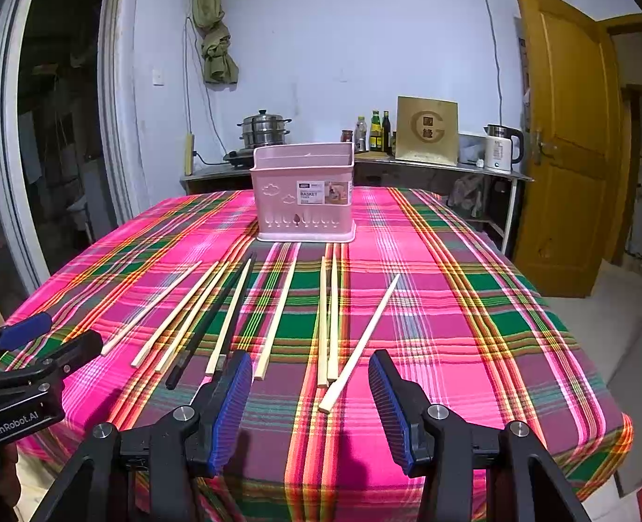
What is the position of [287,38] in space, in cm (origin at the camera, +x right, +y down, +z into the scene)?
(-19.1, -142.2, 141.9)

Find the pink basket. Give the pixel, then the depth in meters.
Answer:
(303,193), 0.394 meters

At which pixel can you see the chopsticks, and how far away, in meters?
(359, 343), 0.220 meters

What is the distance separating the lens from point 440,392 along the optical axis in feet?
0.574

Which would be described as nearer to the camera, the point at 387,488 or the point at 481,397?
the point at 387,488

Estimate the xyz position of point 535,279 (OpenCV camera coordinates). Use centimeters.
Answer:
(130.9, 8.1, 139.7)

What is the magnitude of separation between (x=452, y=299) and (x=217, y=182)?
1546mm

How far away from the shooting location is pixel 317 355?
8.50 inches

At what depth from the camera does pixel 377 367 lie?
0.343 ft

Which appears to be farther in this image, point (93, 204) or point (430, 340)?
point (93, 204)

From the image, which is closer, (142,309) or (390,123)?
(142,309)

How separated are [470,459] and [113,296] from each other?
0.394 m

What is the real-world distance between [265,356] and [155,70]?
1.559 metres

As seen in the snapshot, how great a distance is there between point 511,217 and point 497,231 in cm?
15.9

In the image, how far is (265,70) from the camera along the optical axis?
1.537 metres

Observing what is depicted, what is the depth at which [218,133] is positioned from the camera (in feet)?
5.612

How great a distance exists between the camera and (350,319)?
10.04 inches

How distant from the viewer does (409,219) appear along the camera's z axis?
1.664ft

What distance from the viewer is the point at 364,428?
0.154m
